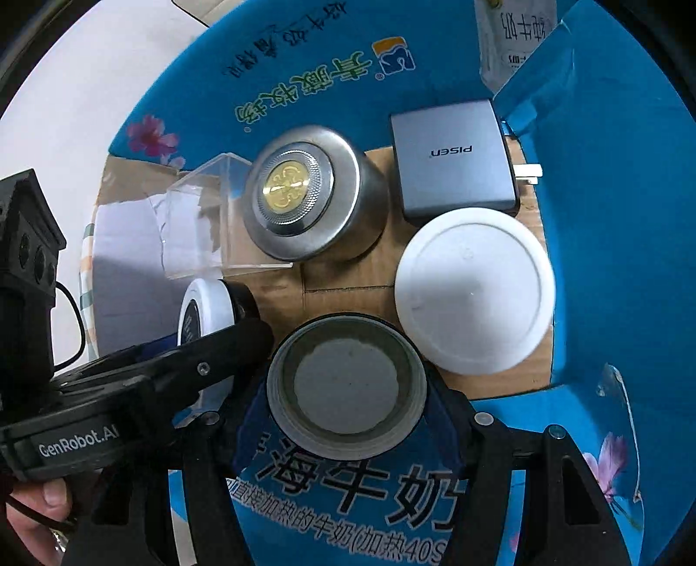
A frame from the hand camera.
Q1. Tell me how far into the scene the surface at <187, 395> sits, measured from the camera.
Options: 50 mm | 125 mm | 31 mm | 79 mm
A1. 79 mm

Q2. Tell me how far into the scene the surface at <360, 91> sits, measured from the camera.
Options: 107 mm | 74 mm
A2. 107 mm

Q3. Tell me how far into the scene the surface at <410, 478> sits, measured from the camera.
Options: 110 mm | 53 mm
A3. 110 mm

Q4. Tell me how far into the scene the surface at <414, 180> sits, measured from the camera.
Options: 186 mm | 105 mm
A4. 105 mm

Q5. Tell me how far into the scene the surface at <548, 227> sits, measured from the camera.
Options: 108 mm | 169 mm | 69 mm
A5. 108 mm

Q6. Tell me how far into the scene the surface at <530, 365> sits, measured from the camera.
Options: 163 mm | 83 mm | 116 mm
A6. 116 mm

